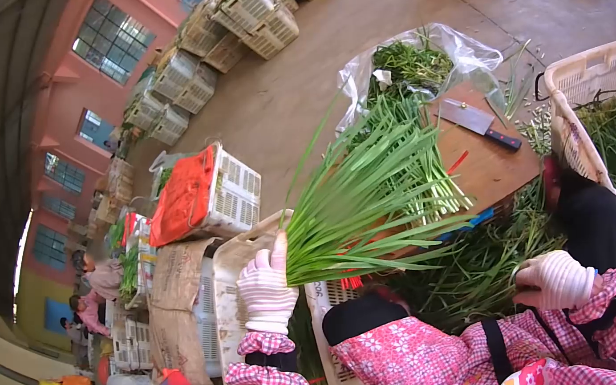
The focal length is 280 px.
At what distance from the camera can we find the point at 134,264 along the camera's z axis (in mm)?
1715

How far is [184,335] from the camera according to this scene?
101.1cm

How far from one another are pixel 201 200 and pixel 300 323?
0.69 metres

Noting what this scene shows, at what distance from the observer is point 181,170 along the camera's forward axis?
1.53 metres

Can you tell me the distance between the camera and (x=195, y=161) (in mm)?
1446

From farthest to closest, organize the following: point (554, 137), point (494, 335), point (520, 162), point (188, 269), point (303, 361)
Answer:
1. point (188, 269)
2. point (303, 361)
3. point (554, 137)
4. point (520, 162)
5. point (494, 335)

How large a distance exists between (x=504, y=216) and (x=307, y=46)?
2048mm

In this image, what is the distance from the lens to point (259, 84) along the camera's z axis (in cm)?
217.1

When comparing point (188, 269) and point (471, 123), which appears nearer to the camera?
point (471, 123)

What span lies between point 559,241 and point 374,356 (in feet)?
1.53

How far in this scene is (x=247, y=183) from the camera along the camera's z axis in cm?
150.9

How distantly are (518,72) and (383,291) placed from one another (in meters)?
1.04

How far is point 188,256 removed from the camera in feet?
3.87

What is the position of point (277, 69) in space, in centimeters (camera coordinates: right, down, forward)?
(-28.5, -104.2, 217.2)

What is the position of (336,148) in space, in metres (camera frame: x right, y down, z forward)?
(0.049, -0.077, 0.473)

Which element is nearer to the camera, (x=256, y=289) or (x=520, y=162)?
(x=256, y=289)

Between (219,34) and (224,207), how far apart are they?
2205 millimetres

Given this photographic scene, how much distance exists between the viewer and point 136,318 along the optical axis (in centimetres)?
215.4

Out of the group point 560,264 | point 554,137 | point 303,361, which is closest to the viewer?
point 560,264

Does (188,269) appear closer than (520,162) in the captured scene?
No

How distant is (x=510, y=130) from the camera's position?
21.16 inches

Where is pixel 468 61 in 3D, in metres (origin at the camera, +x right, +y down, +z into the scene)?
(0.506, -0.429, 0.698)

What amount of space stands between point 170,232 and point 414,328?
1.29m
